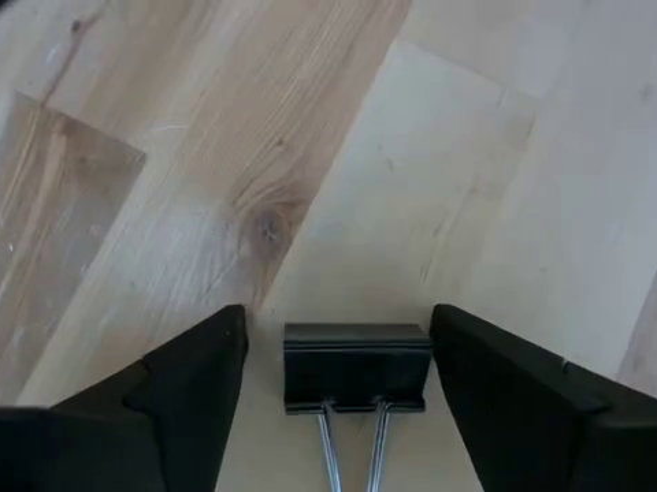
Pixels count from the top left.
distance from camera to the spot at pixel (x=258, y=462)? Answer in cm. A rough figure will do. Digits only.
10
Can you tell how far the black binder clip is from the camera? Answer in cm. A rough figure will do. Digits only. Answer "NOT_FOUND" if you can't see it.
9
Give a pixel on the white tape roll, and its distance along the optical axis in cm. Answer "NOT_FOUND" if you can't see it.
NOT_FOUND
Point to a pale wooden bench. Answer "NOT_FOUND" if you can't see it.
(x=270, y=151)
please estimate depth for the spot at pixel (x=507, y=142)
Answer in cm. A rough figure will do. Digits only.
11
